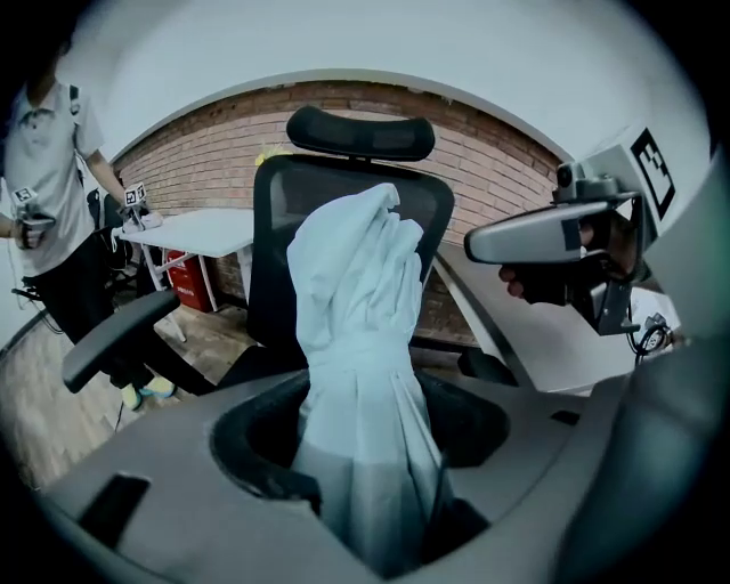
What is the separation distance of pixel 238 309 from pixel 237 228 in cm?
97.5

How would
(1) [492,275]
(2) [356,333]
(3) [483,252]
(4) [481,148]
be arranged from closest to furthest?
(2) [356,333] → (3) [483,252] → (1) [492,275] → (4) [481,148]

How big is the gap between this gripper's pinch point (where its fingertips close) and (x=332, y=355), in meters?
0.046

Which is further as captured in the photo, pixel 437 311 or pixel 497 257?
pixel 437 311

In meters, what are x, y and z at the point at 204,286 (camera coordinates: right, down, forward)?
(-1.177, -0.005, 1.010)

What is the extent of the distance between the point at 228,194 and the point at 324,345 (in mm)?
1251

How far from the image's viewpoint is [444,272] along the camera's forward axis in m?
0.541

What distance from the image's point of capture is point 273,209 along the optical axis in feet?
1.298

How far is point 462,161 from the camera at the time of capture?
652 mm

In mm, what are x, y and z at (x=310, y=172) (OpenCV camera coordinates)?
(-138, -299, 391)

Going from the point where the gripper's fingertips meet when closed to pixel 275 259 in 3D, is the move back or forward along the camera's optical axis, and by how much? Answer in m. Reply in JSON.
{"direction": "forward", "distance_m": 0.306}

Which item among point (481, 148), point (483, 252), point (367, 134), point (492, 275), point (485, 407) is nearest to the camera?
point (485, 407)

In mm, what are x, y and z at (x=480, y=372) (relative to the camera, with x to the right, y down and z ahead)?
(164, 119, 201)

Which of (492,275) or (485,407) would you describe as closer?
(485,407)

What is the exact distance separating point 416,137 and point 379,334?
1.539 ft

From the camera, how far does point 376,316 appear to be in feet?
0.264

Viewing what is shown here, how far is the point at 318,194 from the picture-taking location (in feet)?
1.304

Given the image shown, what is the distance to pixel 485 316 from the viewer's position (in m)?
0.293

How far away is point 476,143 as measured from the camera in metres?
0.595

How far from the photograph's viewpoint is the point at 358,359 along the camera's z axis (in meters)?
0.073

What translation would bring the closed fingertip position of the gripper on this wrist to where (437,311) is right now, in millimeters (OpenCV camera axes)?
(464, 103, 942)

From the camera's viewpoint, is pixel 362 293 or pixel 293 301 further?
pixel 293 301

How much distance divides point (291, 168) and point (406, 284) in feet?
1.576

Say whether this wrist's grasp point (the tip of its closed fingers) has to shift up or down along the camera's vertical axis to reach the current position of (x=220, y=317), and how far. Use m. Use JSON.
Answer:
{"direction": "down", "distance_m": 0.176}

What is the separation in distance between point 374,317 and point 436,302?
104.0 cm

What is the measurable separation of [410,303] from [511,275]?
4.09 inches

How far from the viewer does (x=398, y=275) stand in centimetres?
8.9
